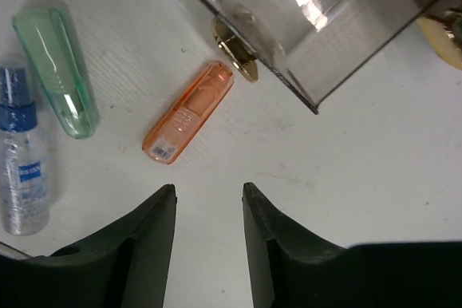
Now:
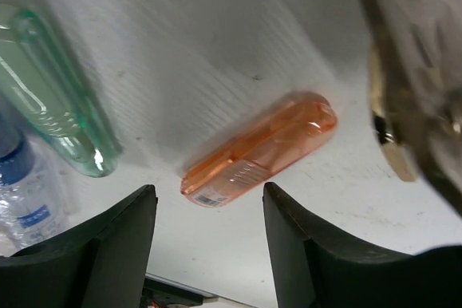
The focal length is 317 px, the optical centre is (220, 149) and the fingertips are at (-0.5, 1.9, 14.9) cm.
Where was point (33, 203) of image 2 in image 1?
[33, 155]
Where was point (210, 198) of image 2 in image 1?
[162, 148]
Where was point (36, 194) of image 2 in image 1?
[36, 148]
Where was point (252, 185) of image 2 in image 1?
[191, 133]
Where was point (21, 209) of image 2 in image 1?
[24, 157]
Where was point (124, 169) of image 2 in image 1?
[100, 135]
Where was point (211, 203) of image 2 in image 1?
[164, 155]
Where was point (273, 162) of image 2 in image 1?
[202, 109]
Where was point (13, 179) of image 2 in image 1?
[26, 126]
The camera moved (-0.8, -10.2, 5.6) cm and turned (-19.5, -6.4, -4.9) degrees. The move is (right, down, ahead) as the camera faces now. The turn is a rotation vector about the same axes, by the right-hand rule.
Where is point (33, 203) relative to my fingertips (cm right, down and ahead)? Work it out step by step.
In image 1: (33, 155)
Lens distortion: small
With the camera's turn undone = (33, 155) rotated by (19.5, 6.4, 4.9) degrees = (73, 31)
Shift in y = 31 - 203 = -172 px
Pixels from centre = 31 - 149 = -118 px
Depth = (focal length · move down - pixels from centre · move ahead) / shift = (317 · (-10.2) - (-118) · 5.6) / (-172) = (-3233.4 - (-660.8)) / (-172) = -2572.6 / (-172) = 15.0 cm
Right of the camera = (x - centre x) · depth / focal length = (33 - 220) · 15.0 / 317 = -8.8 cm
Down from the camera = (y - centre y) · depth / focal length = (203 - 149) · 15.0 / 317 = 2.6 cm
From the fingertips = (right, down, depth) - fingertips = (-8.8, 2.6, 15.0) - (-0.5, 1.9, 14.9) = (-8.3, 0.7, 0.1) cm
Between the fingers? no
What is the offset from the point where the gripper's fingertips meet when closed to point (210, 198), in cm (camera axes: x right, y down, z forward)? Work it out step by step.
In image 1: (162, 148)
Lens distortion: small
With the camera's turn undone = (162, 148) rotated by (19.5, 6.4, 4.9) degrees = (201, 33)
Shift in y = 33 - 198 = -165 px
Pixels from centre = 33 - 149 = -116 px
Depth = (focal length · move down - pixels from centre · move ahead) / shift = (317 · (-10.2) - (-116) · 5.6) / (-165) = (-3233.4 - (-649.6)) / (-165) = -2583.8 / (-165) = 15.7 cm
Right of the camera = (x - centre x) · depth / focal length = (210 - 220) · 15.7 / 317 = -0.5 cm
Down from the camera = (y - centre y) · depth / focal length = (198 - 149) · 15.7 / 317 = 2.4 cm
From the fingertips = (right, down, depth) - fingertips = (-0.5, 2.4, 15.7) - (-0.5, 1.9, 14.9) = (0.0, 0.5, 0.8) cm
Between the fingers? yes
